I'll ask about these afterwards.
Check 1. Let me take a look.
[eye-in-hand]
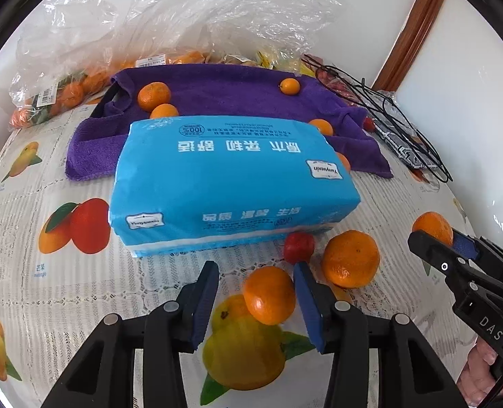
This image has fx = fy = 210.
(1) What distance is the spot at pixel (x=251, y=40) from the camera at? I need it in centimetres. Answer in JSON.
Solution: {"estimate_cm": 27}
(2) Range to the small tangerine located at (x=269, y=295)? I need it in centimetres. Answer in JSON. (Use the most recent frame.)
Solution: {"estimate_cm": 10}
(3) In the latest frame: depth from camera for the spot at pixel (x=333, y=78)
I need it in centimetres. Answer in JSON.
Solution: {"estimate_cm": 35}
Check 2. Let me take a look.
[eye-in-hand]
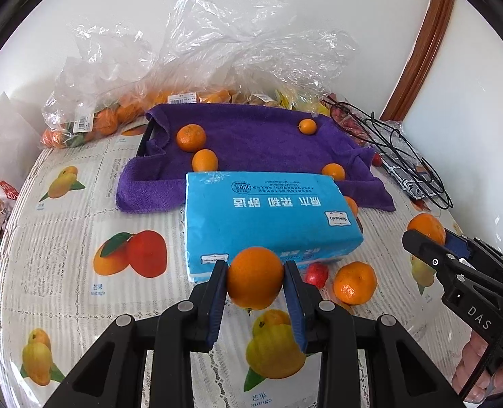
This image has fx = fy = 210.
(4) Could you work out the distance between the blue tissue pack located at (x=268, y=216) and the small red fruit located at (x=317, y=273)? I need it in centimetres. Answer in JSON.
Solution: {"estimate_cm": 7}
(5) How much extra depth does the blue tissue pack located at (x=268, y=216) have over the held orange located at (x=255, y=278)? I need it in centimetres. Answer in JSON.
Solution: {"estimate_cm": 6}
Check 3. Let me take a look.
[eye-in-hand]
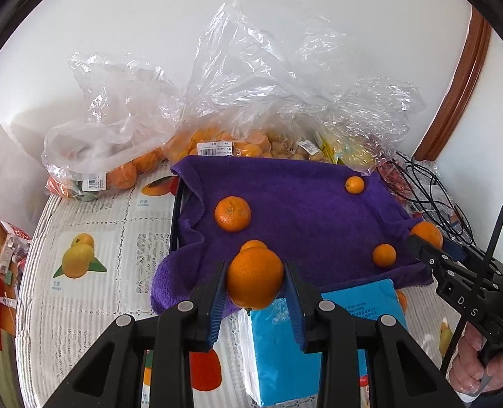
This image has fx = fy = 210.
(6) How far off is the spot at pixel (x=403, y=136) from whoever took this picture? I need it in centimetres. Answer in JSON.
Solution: {"estimate_cm": 21}
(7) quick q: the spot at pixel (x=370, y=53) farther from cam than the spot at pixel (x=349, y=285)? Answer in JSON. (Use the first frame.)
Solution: {"estimate": true}
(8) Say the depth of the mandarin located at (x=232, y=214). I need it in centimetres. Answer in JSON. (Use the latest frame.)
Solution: {"estimate_cm": 23}
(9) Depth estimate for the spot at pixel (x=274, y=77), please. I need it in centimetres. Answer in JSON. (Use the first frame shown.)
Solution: {"estimate_cm": 32}
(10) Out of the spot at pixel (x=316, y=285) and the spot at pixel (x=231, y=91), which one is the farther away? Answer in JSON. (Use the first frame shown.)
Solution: {"estimate": "spot at pixel (x=231, y=91)"}
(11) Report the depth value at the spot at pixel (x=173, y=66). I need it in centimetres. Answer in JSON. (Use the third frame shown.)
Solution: {"estimate_cm": 28}
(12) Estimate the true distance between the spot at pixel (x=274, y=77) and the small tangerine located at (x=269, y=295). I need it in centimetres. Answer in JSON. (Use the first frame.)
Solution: {"estimate_cm": 35}
